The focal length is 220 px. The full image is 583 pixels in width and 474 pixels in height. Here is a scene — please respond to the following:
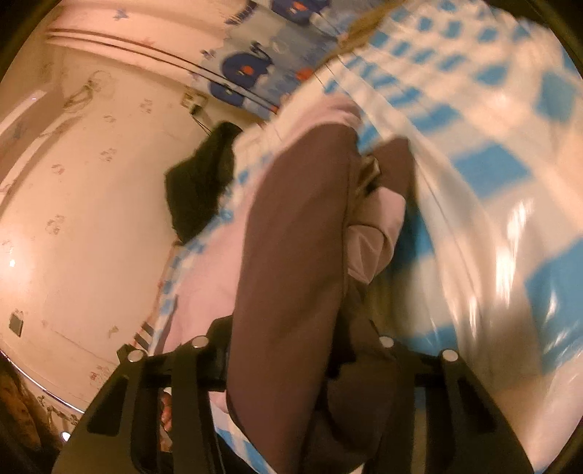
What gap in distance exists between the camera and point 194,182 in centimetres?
93.4

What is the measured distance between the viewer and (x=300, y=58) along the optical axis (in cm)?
73.1

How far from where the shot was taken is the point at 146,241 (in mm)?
903

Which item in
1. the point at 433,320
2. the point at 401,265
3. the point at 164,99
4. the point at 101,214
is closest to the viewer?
the point at 433,320

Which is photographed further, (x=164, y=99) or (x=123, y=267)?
(x=164, y=99)

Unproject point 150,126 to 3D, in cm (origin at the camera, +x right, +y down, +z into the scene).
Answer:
(-93.4, -77.3, 110.2)

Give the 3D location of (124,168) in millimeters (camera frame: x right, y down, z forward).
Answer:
(-936, -422, 933)

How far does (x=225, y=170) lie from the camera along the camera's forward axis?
0.891 m

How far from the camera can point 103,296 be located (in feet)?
2.247

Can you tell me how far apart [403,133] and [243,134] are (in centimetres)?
84.0

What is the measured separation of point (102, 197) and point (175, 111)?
680 mm

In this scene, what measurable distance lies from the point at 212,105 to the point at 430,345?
139.1cm

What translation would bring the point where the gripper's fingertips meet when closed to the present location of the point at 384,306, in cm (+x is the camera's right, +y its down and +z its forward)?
(7.2, 1.4, 3.6)

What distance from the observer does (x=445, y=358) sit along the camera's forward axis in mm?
63

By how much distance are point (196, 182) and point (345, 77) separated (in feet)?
2.514

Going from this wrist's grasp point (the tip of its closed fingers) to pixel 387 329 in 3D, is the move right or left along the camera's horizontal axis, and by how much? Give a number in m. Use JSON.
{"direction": "right", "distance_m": 0.073}

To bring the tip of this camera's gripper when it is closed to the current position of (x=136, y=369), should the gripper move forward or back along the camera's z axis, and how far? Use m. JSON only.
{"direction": "back", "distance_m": 0.070}

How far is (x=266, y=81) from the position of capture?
0.832 metres

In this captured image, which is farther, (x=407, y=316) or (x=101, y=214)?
(x=101, y=214)

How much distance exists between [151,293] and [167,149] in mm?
868

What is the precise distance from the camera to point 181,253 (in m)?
0.838

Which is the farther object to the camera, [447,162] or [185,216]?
[185,216]

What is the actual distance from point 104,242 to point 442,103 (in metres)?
1.211

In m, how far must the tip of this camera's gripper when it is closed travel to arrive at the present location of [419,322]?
0.091

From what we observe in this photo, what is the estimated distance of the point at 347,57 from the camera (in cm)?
47.4

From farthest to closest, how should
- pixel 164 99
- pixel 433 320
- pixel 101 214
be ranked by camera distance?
pixel 164 99 → pixel 101 214 → pixel 433 320

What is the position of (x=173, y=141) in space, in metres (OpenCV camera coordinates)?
(-0.763, -0.658, 1.179)
